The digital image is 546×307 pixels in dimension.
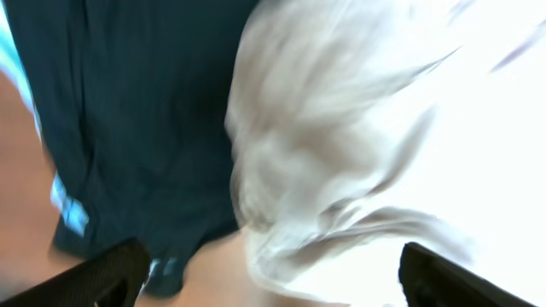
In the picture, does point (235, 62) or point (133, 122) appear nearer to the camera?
point (235, 62)

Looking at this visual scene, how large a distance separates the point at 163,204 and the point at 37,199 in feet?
0.632

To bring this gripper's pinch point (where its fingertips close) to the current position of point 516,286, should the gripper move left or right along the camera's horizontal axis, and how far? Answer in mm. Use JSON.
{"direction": "right", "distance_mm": 251}

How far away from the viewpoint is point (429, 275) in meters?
0.078

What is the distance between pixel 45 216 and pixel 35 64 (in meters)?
0.209

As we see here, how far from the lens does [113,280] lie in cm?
7.6

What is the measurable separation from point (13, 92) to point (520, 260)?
22.59 inches

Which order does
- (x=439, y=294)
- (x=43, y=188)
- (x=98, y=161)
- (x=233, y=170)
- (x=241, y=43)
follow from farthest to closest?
1. (x=43, y=188)
2. (x=98, y=161)
3. (x=233, y=170)
4. (x=241, y=43)
5. (x=439, y=294)

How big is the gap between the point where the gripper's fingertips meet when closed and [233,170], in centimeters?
20.4

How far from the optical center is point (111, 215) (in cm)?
34.3

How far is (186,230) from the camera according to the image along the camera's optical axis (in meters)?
0.334

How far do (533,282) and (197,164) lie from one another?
0.366 meters

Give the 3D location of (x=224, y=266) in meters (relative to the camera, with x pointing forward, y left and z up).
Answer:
(0.369, 0.066, -0.150)

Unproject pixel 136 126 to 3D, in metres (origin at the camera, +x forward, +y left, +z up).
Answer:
(0.297, 0.148, 0.030)

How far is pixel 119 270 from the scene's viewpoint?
0.257 feet

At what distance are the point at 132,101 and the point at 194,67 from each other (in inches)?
3.11

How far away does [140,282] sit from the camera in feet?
0.303

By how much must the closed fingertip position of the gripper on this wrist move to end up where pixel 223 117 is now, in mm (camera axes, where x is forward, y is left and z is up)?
(180, 49, 71)

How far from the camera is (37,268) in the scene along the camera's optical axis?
426mm

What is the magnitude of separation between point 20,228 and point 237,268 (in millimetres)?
325

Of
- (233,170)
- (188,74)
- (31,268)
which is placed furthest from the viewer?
(31,268)

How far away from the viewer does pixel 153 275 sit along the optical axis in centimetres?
36.9

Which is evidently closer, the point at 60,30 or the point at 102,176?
the point at 60,30

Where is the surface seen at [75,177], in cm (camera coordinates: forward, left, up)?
(33.2, 24.0, -2.8)

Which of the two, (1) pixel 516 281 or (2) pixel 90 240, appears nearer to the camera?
(1) pixel 516 281

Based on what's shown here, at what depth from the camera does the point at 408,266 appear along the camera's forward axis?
0.091 metres

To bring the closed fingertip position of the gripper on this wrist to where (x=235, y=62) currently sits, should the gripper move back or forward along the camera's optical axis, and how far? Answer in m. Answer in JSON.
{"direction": "forward", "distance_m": 0.152}
